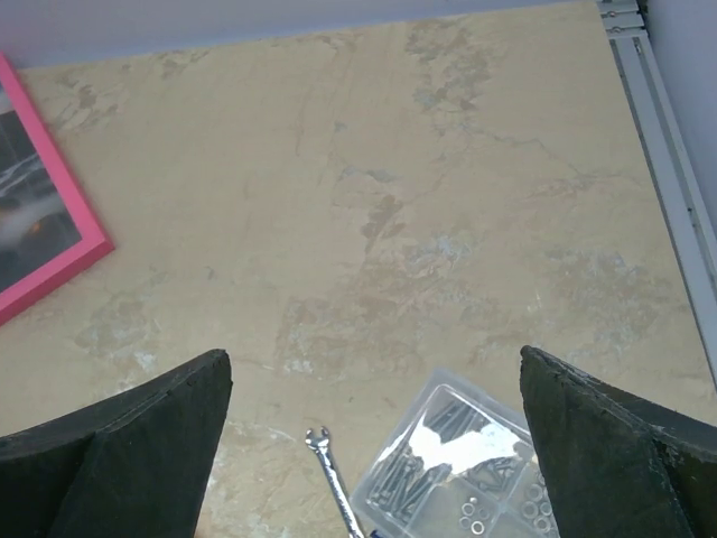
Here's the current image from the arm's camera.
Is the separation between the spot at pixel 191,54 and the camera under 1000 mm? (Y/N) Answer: Y
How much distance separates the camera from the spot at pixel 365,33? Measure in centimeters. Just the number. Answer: 66.0
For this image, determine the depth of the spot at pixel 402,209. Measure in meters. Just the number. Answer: 0.528
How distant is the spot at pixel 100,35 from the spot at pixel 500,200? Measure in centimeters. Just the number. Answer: 61.4
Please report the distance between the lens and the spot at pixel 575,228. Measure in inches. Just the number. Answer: 19.1
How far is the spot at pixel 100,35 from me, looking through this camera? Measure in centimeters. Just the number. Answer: 71.0
